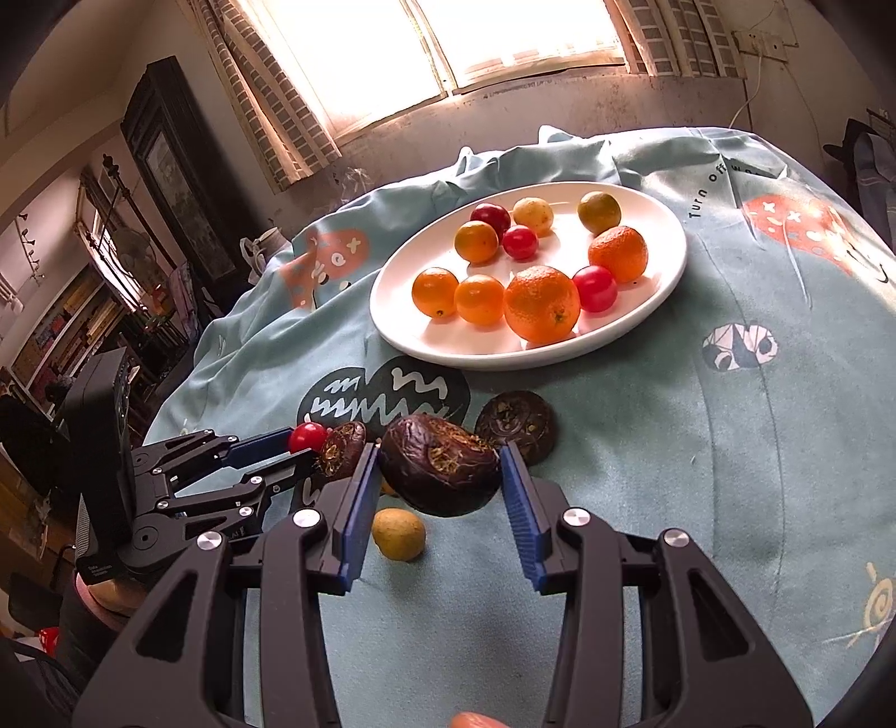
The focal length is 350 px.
Question: If the photo were a map with north at the top, would the dark fruit @ (446, 474) be north of the red cherry tomato @ (595, 284)?
Answer: No.

Question: To get the red cherry tomato @ (595, 284) sliding toward the yellow-green fruit @ (399, 534), which side of it do I hit, left or right, camera view?
Answer: Right.

Question: Imagine showing someone this image flipped left-to-right; which object would they see farther right, the dark fruit @ (446, 474) or the red cherry tomato @ (595, 284)?
Answer: The dark fruit.

Question: With a depth crop keeping only points farther than some threshold, which of the red cherry tomato @ (595, 284) or the dark fruit @ (446, 474) could be kept while the other is removed?
Answer: The red cherry tomato.

